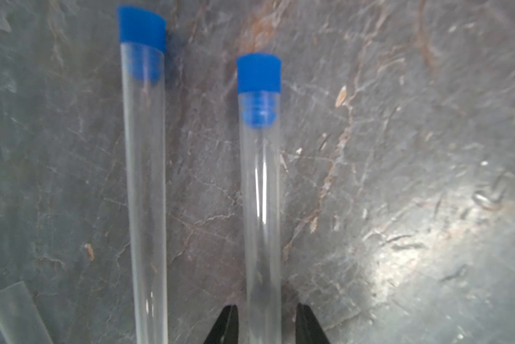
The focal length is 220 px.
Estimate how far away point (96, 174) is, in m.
0.108
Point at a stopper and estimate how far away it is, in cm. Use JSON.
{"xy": [258, 75], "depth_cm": 7.9}
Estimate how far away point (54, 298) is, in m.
0.127
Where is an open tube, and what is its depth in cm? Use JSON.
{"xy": [26, 331], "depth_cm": 13.4}
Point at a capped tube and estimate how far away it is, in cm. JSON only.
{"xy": [261, 214], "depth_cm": 9.2}
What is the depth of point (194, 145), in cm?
9.6
